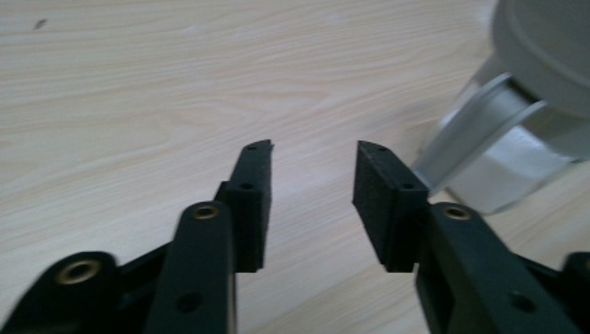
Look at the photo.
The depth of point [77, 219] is 158 mm.
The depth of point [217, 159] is 195 mm.
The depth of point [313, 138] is 219 mm.
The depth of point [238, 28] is 282 mm.
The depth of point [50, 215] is 157 mm.
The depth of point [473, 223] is 71 mm.
